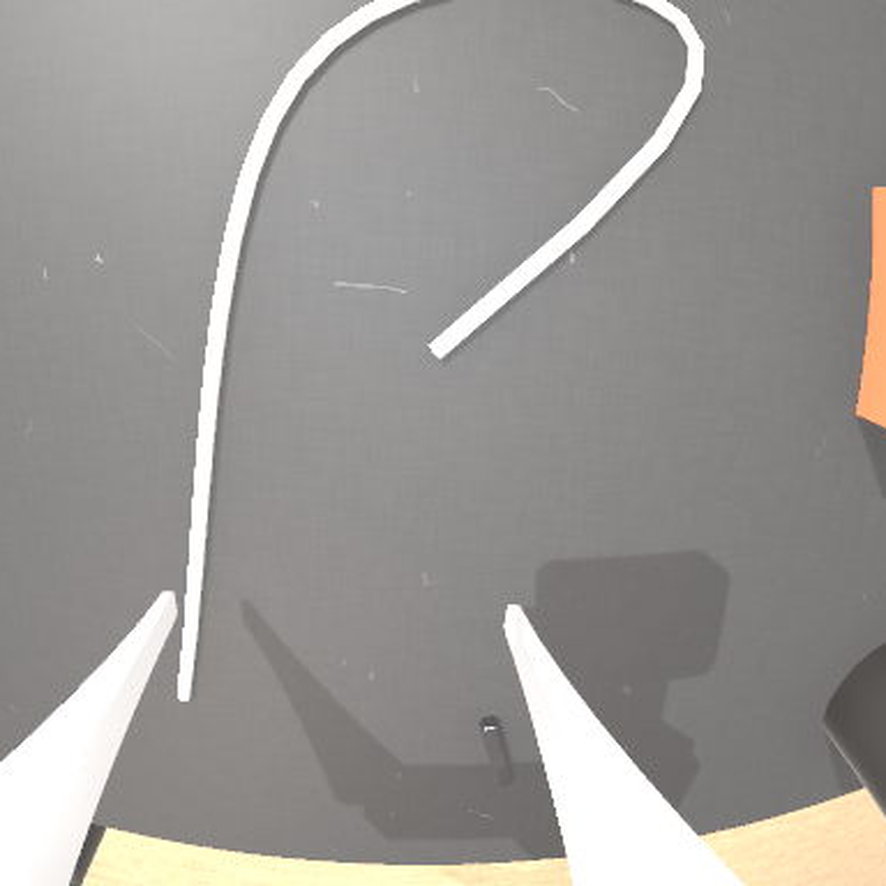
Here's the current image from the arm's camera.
| the driver bit vertical alignment error from the tool axis, hand camera | Down: 0.088 m. |
| lateral correction for the driver bit | Right. |
| fingertip distance (the spot at pixel column 575, row 208) | 0.140 m. |
| TCP to the driver bit along tool axis | 0.020 m. |
| TCP lateral offset to the spot at pixel column 781, row 672 | Right: 0.200 m. |
| the spot at pixel column 760, row 760 lateral offset from jaws | Right: 0.216 m. |
| the spot at pixel column 760, row 760 approach depth from fingertips | 0.020 m. |
